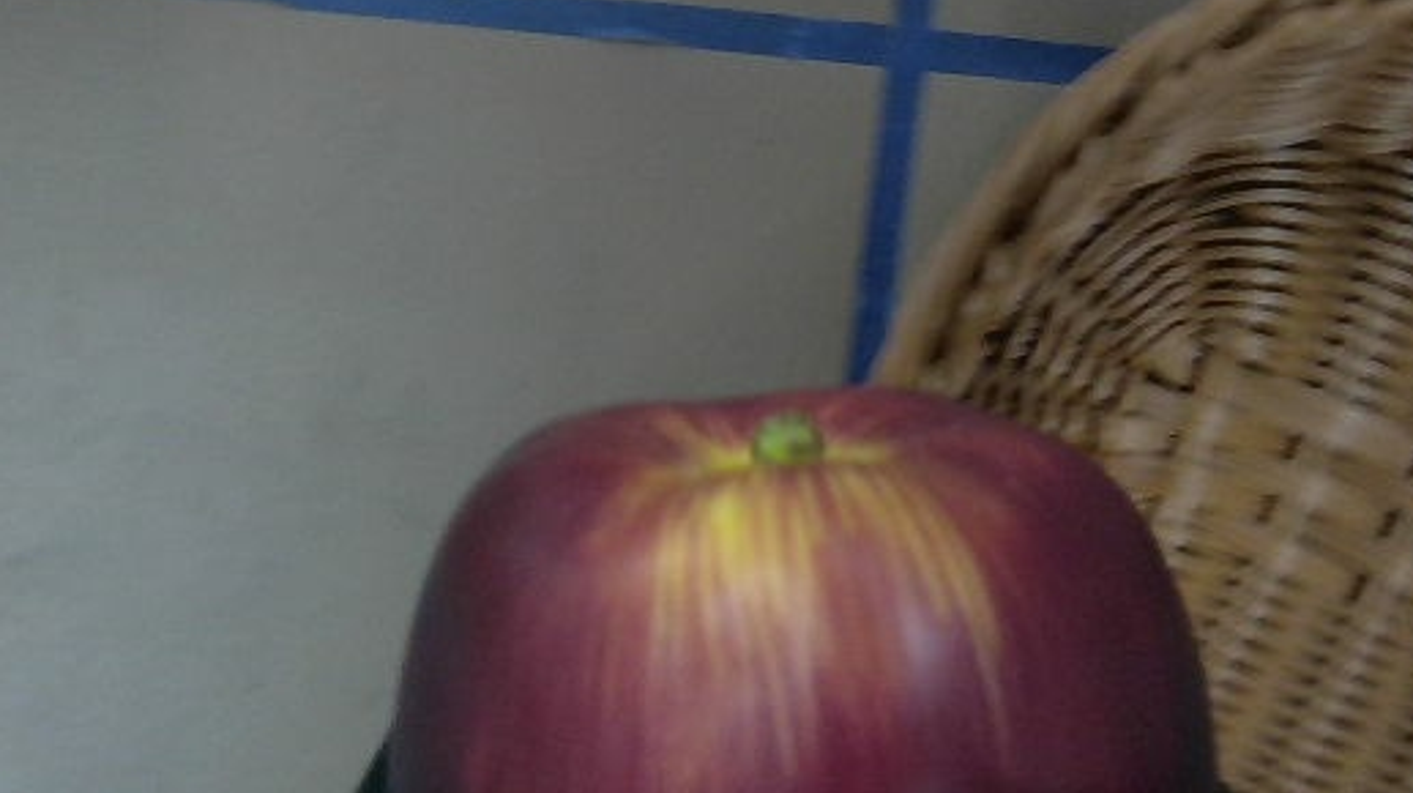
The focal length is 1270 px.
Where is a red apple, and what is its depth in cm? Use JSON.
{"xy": [821, 665], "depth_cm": 12.1}
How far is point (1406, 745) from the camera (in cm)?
30.3
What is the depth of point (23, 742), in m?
0.297
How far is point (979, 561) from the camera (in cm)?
13.0
